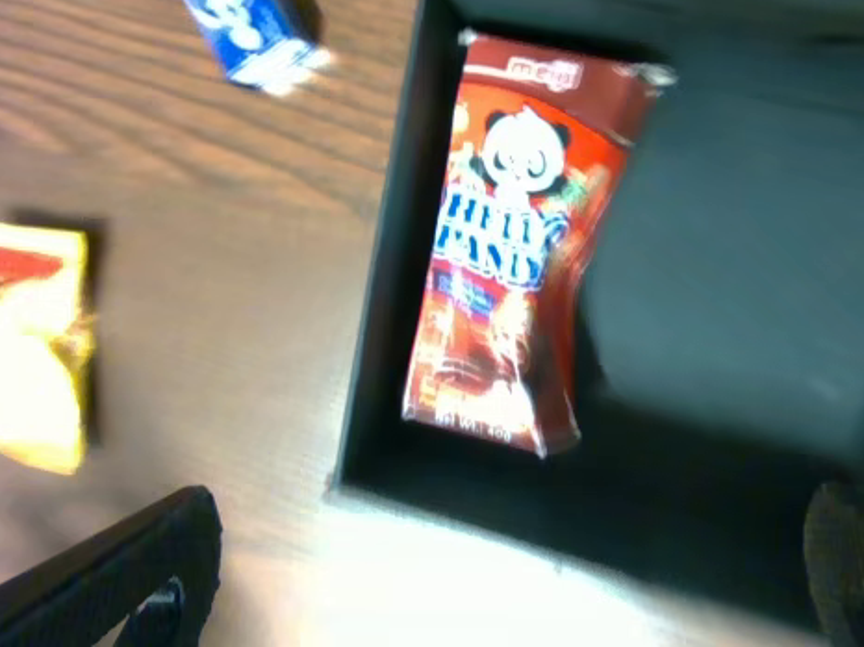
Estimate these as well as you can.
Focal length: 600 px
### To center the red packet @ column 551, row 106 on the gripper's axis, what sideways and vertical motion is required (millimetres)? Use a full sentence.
To line the gripper up with the red packet @ column 551, row 106 in its own frame, it should move 15 millimetres right and 50 millimetres up.

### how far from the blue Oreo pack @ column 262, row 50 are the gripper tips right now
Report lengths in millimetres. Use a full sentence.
The straight-line distance between the gripper tips and the blue Oreo pack @ column 262, row 50 is 242 millimetres.

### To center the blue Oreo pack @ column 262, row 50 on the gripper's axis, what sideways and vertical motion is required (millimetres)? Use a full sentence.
In the gripper frame, pointing the fingers straight at the blue Oreo pack @ column 262, row 50 calls for a shift of 105 millimetres left and 66 millimetres up.

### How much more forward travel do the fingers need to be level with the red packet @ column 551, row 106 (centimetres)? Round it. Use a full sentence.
Along where the gripper points, the separation between its tips and the red packet @ column 551, row 106 is 14 centimetres.

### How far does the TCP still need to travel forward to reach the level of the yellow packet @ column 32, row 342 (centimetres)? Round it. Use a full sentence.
Ignoring sideways offset, the yellow packet @ column 32, row 342 is ahead of the fingertips along the tool axis by 20 centimetres.

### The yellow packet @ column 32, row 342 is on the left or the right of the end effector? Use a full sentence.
Aligning the TCP with the yellow packet @ column 32, row 342 requires a shift to the left.

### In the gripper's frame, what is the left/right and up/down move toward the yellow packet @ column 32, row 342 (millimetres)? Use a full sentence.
Aligning the claw with the yellow packet @ column 32, row 342 in the gripper's own frame takes 242 millimetres left and 70 millimetres down.

